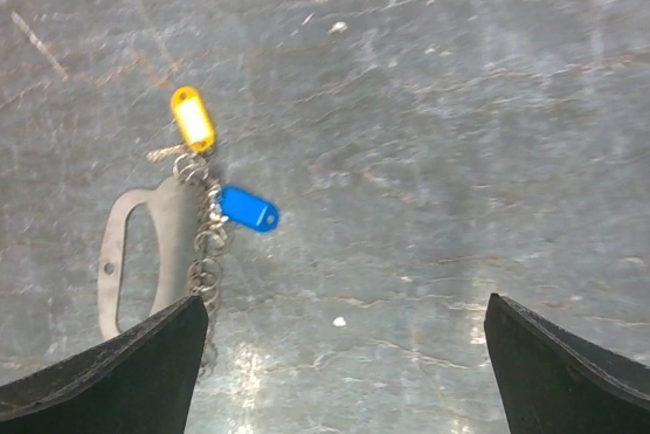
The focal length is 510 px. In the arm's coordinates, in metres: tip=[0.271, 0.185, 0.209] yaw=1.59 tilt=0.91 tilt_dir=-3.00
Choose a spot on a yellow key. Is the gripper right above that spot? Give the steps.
Yellow key: pixel (193, 119)
Spot straight below the gripper: (395, 278)
Offset right in the image ~ -0.140 m
Offset up in the image ~ 0.114 m
Image right, in the arm's axes = (cos(yaw), sin(yaw)) = (cos(1.59), sin(1.59)) = (-0.019, 1.000)
Image up, in the arm's axes = (-sin(yaw), cos(yaw)) = (-1.000, -0.019)
Move = offset right * image right + offset up * image up = -0.140 * (-0.019, 1.000) + 0.114 * (-1.000, -0.019) = (-0.111, -0.142) m
New position = tip + move = (0.271, 0.185) + (-0.111, -0.142) = (0.160, 0.043) m
Distance to move = sqrt((-0.111)**2 + (-0.142)**2) = 0.180 m
Lined up (within 0.02 m)? 0.180 >= 0.02, so no
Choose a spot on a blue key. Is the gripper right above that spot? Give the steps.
Blue key: pixel (248, 208)
Spot straight below the gripper: (395, 278)
Offset right in the image ~ -0.101 m
Offset up in the image ~ 0.050 m
Image right, in the arm's axes = (cos(yaw), sin(yaw)) = (cos(1.59), sin(1.59)) = (-0.019, 1.000)
Image up, in the arm's axes = (-sin(yaw), cos(yaw)) = (-1.000, -0.019)
Move = offset right * image right + offset up * image up = -0.101 * (-0.019, 1.000) + 0.050 * (-1.000, -0.019) = (-0.048, -0.102) m
New position = tip + move = (0.271, 0.185) + (-0.048, -0.102) = (0.223, 0.083) m
Distance to move = sqrt((-0.048)**2 + (-0.102)**2) = 0.113 m
Lined up (within 0.02 m)? 0.113 >= 0.02, so no
